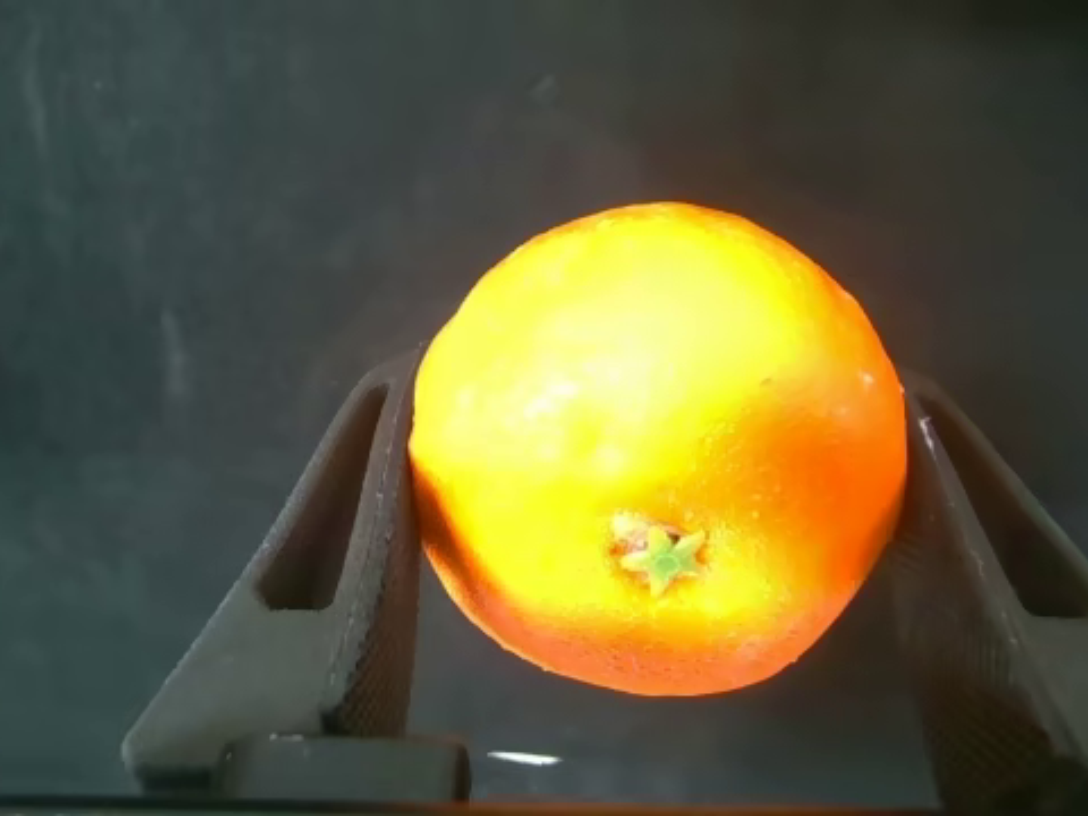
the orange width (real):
7.1 cm
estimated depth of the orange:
9.0 cm
